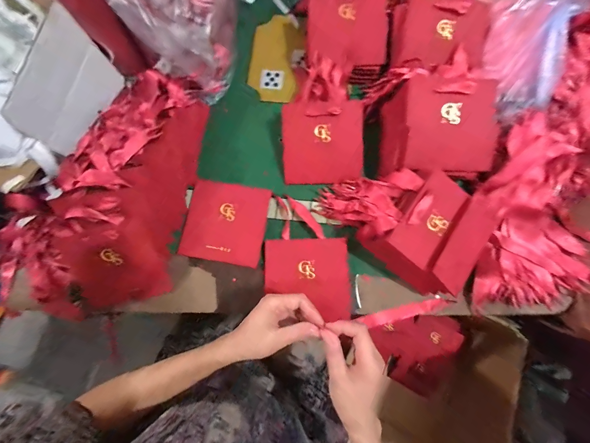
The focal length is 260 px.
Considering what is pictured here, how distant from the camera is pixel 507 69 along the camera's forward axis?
0.43 m

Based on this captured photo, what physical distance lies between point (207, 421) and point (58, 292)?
0.36 metres

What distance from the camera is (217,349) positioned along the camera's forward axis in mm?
336

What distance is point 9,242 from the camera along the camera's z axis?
0.47 m

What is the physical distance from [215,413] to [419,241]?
1.141 ft

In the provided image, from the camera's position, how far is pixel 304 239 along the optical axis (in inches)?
17.51

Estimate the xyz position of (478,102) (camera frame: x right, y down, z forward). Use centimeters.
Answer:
(28.2, -18.3, 39.8)

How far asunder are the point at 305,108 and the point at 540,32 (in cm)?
39.2

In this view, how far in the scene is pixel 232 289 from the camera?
0.45 m

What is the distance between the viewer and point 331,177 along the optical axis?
1.565 feet

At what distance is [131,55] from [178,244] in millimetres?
401

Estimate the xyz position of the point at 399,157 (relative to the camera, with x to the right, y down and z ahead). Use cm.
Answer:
(17.2, -10.6, 42.8)

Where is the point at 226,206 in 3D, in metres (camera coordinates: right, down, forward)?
(-0.123, -0.027, 0.463)

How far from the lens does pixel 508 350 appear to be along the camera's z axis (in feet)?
2.29

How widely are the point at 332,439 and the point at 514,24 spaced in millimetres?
779

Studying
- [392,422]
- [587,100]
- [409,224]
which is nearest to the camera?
[409,224]

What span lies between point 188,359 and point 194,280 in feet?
0.48

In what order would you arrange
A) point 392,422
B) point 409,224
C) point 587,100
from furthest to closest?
point 392,422, point 587,100, point 409,224

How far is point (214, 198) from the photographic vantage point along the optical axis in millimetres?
466

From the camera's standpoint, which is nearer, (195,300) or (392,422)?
(195,300)

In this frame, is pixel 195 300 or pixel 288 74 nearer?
pixel 195 300

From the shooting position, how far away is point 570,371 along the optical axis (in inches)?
27.10

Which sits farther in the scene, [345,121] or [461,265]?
[345,121]
